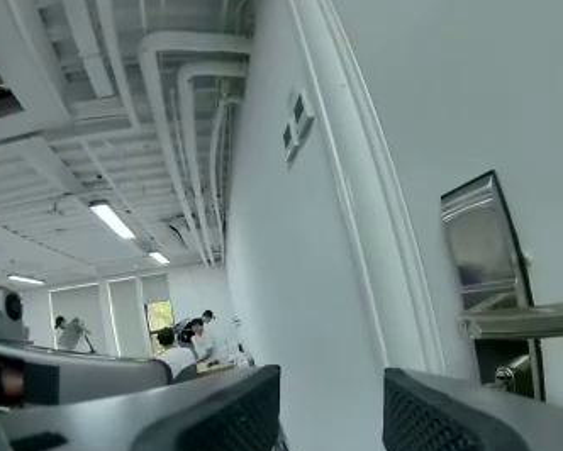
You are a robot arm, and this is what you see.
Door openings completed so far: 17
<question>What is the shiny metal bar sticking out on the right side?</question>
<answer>A door handle</answer>
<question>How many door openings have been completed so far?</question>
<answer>So far, 17 door openings have been completed.</answer>
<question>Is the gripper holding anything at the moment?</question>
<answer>No, there is nothing between the gripper's fingers.</answer>
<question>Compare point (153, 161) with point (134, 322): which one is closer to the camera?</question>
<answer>Point (153, 161), it seems.</answer>
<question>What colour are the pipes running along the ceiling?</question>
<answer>The pipes are white.</answer>
